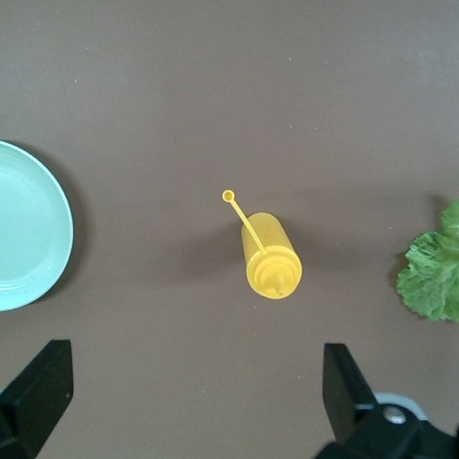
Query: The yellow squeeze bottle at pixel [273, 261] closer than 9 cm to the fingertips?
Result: no
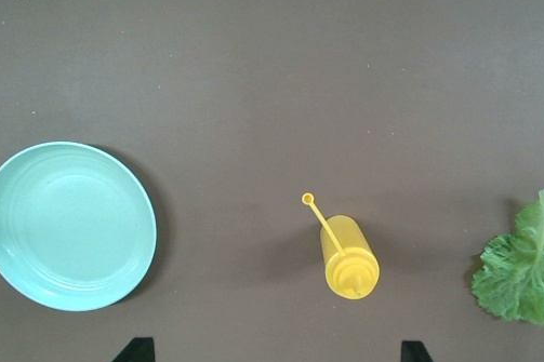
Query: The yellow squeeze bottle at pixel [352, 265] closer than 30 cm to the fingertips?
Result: yes
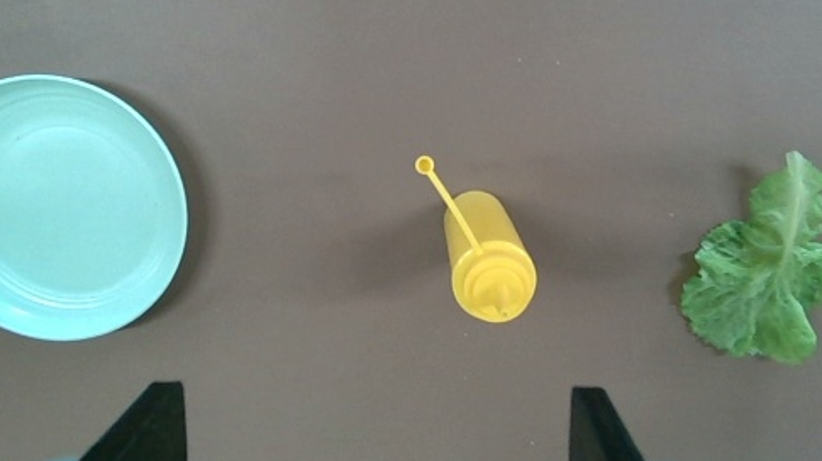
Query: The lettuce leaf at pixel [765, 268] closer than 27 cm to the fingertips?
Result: no
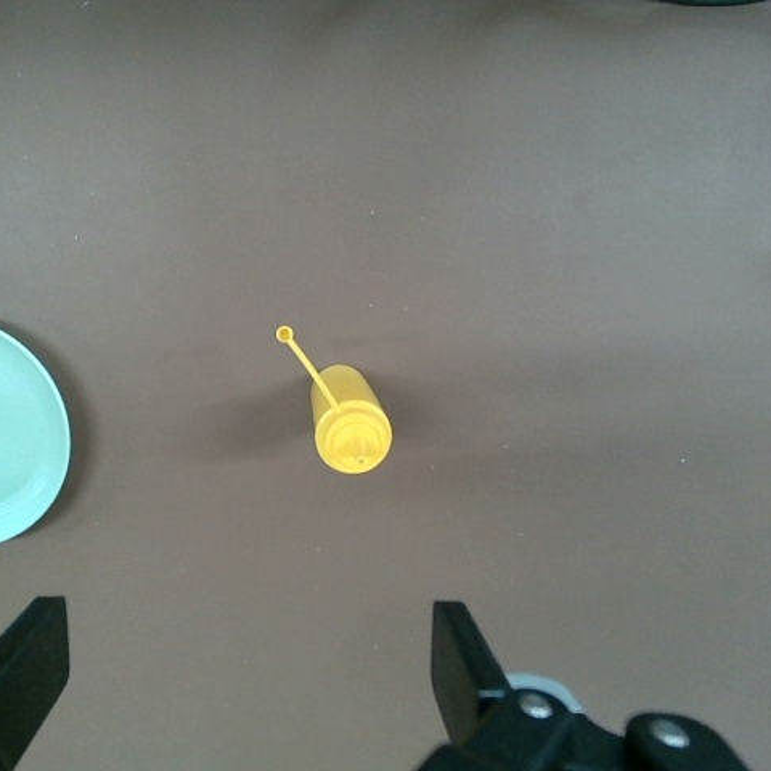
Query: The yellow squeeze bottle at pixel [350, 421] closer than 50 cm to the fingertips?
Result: yes
